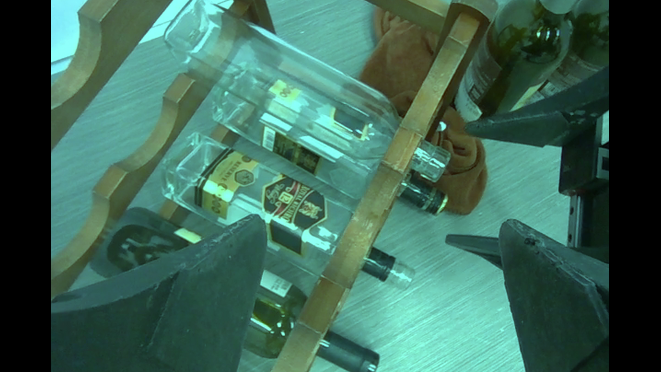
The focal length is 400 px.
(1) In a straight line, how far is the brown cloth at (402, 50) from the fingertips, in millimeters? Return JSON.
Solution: {"value_mm": 387}
